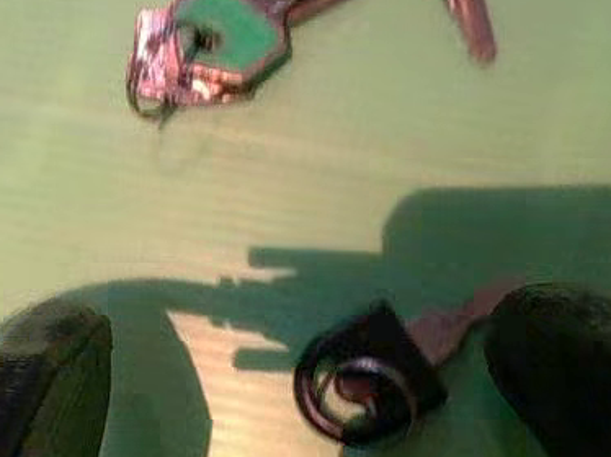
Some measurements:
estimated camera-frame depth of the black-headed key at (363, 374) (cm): 10.6
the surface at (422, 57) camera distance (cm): 12.7
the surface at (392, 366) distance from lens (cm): 10.6
